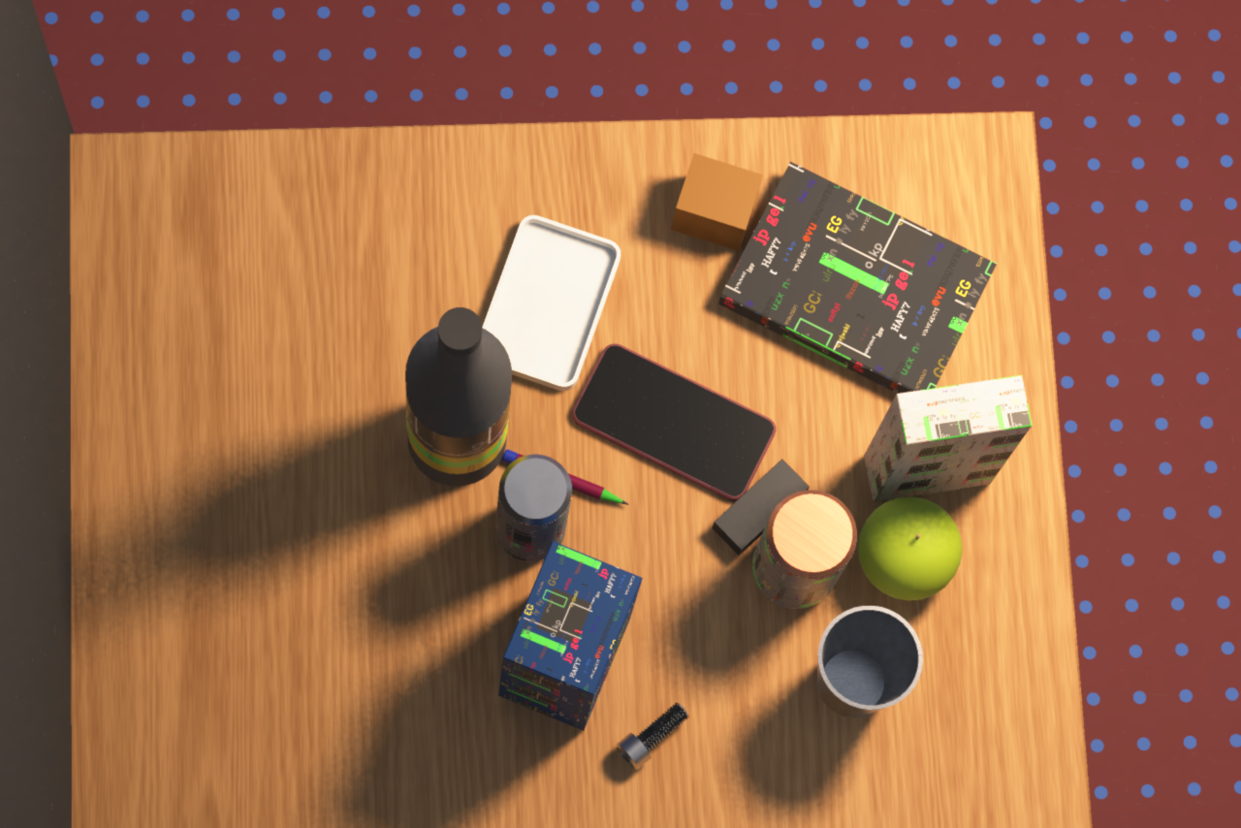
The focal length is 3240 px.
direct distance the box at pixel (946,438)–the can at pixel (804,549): 13cm
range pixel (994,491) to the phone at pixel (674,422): 25cm
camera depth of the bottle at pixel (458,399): 227cm
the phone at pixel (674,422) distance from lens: 249cm
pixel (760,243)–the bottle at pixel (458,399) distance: 35cm
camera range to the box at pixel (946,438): 231cm
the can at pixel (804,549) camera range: 235cm
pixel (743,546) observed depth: 245cm
